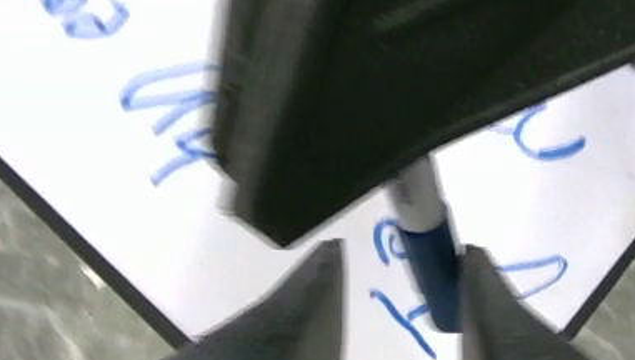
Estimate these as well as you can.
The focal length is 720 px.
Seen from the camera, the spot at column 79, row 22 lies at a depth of 0.38 m.
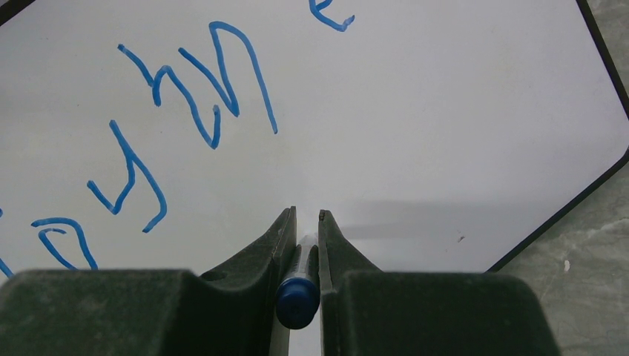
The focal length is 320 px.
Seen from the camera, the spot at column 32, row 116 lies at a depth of 0.16 m.
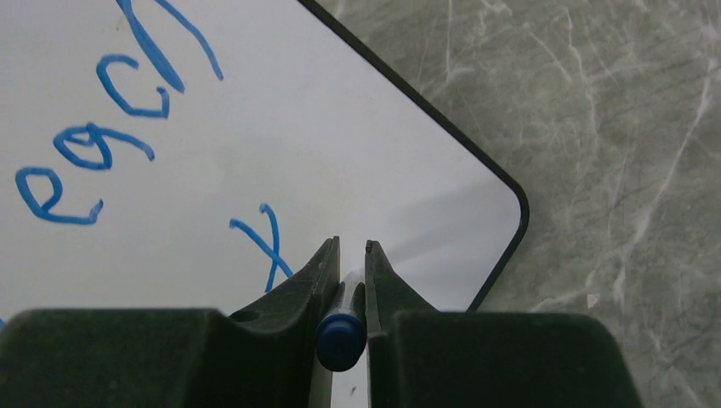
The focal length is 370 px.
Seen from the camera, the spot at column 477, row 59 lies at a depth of 0.30 m.
